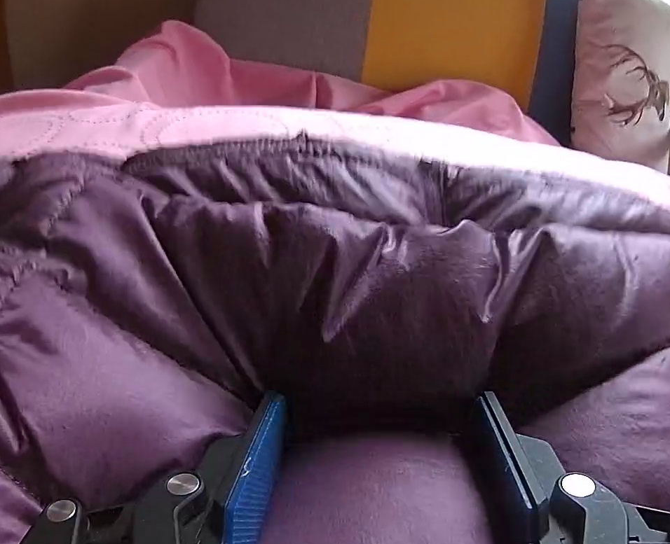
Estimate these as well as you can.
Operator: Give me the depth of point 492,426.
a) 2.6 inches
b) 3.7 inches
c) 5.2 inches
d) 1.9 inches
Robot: b)
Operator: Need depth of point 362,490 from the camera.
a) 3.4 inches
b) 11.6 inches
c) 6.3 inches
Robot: a)
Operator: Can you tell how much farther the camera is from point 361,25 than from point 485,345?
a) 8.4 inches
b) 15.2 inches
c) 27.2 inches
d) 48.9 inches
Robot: c)
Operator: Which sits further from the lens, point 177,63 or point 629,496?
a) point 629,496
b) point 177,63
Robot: b)
